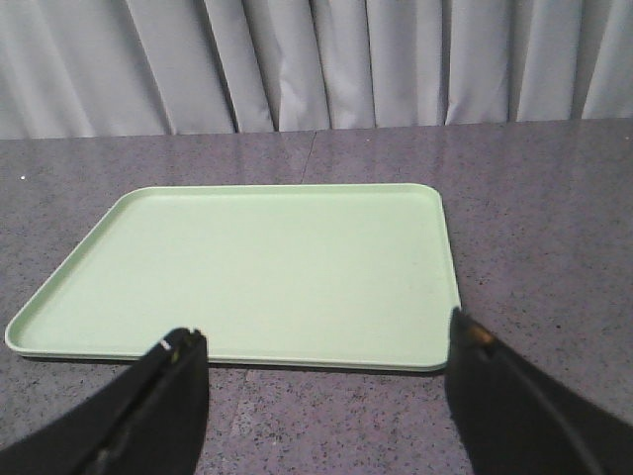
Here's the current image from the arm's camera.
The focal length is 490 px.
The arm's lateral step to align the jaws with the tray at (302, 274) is 0.6 in to the left.
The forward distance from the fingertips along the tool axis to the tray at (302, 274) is 12.2 in.
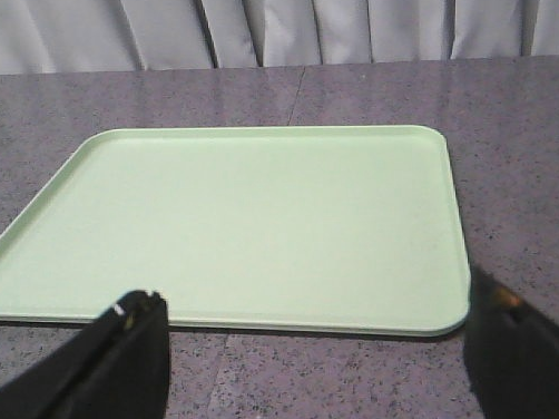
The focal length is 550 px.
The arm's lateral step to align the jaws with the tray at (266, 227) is 1.3 in to the left.
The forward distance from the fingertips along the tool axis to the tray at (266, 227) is 12.3 in.
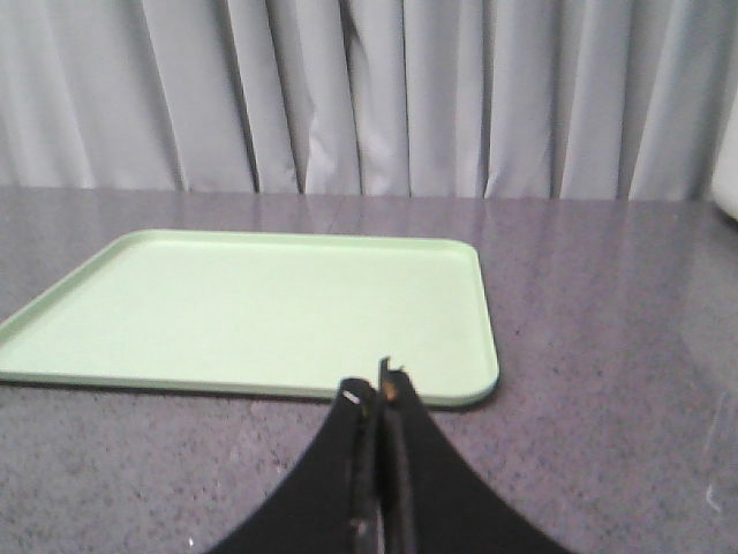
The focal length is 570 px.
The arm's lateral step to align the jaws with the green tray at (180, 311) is 6.4 in to the left.
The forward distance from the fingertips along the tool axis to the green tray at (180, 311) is 13.3 in.
